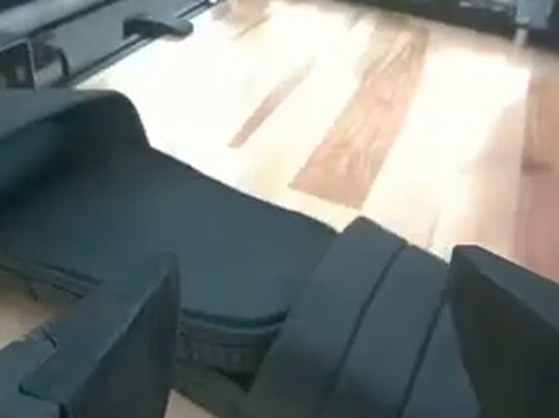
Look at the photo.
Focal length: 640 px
The z-distance from the camera to point x=107, y=328 is 7.4 cm.
Of the two, point x=117, y=4 and point x=50, y=129, the one nearest the camera is point x=50, y=129.
From where the picture was taken, point x=380, y=188 is about 40.1 cm away.
The depth of point x=350, y=89 is 52.5 cm.
